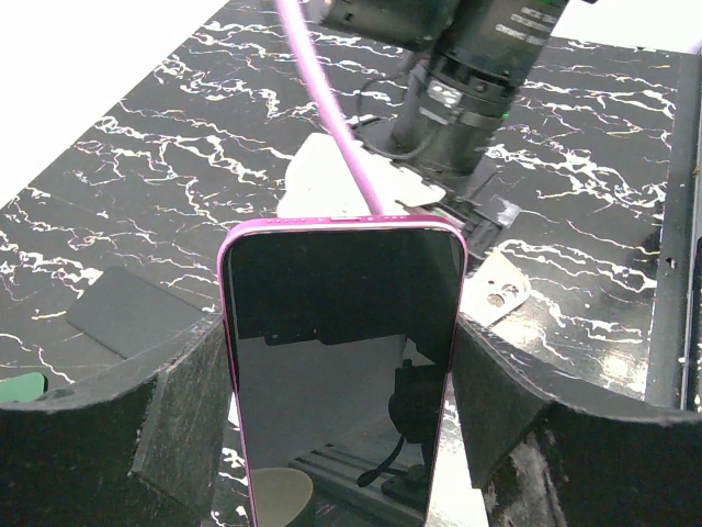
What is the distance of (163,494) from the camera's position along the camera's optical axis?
3.31 inches

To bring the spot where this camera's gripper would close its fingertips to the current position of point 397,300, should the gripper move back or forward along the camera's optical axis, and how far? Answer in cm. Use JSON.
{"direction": "back", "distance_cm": 2.1}

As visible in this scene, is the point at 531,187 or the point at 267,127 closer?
the point at 531,187

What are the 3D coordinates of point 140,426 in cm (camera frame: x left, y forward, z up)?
(3.7, 7.4, -2.8)

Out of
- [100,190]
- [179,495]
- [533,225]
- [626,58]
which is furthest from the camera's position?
[626,58]

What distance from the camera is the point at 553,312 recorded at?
0.384 meters

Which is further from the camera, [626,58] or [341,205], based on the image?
[626,58]

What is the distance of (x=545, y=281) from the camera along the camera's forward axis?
0.401m

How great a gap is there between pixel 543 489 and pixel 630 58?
2.219 feet

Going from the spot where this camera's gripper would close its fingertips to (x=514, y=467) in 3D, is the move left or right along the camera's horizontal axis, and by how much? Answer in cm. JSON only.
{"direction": "right", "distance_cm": 3.6}

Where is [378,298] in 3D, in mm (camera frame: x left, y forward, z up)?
(-8, 127, -9)

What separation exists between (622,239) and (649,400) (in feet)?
0.520

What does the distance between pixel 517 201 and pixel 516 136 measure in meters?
0.102

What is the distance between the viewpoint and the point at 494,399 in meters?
0.103

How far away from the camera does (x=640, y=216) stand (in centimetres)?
43.2

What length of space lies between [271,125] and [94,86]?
0.259m

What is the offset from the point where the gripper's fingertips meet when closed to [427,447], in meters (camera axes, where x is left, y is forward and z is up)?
(-0.028, 0.002, -0.044)

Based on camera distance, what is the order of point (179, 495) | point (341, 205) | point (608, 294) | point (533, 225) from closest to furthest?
point (179, 495), point (341, 205), point (608, 294), point (533, 225)

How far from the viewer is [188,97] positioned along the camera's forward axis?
60.0cm

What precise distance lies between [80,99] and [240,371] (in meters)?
0.604

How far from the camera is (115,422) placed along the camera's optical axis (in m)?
0.065

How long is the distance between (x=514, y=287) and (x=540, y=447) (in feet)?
1.126

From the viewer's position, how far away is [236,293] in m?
0.121

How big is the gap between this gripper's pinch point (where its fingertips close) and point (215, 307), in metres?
0.297

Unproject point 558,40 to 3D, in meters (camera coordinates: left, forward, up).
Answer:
(-0.294, 0.603, 0.324)

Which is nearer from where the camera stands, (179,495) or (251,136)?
(179,495)

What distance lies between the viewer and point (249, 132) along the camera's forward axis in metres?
0.549
